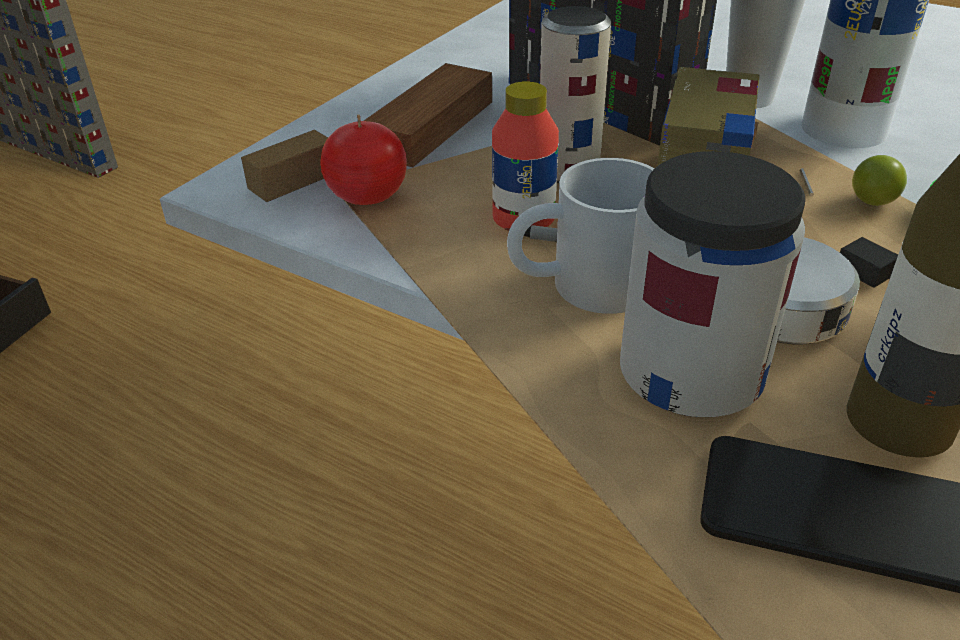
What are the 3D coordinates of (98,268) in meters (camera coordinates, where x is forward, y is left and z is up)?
(1.712, 0.757, 0.102)

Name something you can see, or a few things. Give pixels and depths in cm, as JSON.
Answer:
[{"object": "jar", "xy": [710, 281], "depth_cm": 44.4}, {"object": "bottle", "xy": [523, 155], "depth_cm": 63.0}]

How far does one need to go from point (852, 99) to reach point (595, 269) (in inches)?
13.45

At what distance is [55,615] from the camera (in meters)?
1.11

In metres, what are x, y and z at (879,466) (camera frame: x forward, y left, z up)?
(0.469, -0.217, -0.080)

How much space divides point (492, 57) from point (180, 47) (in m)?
1.98

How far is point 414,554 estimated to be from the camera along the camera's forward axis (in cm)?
117.1

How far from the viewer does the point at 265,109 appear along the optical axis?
227.0 centimetres

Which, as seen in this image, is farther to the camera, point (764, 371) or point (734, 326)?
point (764, 371)

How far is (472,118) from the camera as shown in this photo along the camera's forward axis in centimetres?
83.2

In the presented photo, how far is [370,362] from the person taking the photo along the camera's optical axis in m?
1.48

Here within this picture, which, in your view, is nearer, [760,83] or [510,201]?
[510,201]

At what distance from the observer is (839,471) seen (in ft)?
1.53

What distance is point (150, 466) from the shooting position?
130.2 centimetres

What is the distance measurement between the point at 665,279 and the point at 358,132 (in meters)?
0.31

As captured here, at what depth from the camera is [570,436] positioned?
50.1 cm

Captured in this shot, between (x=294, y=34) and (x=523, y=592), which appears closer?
(x=523, y=592)

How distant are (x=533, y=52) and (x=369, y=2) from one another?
7.410ft
